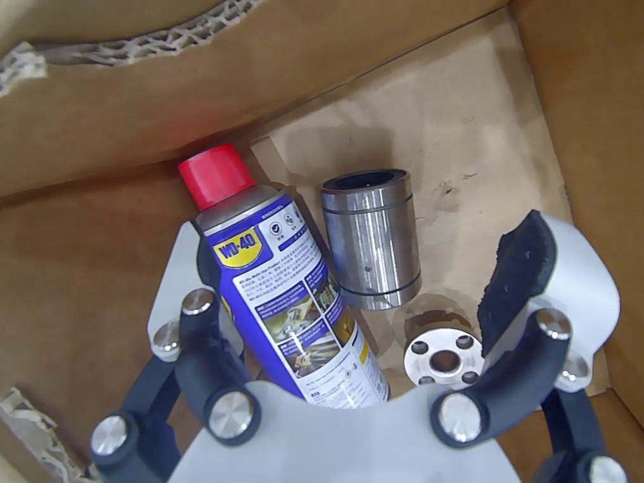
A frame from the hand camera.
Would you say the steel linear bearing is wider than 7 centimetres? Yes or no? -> no
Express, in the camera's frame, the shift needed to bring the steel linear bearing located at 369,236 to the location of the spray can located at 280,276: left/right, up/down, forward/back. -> 4.5 centimetres to the left, then 2.1 centimetres down, then 0.3 centimetres forward
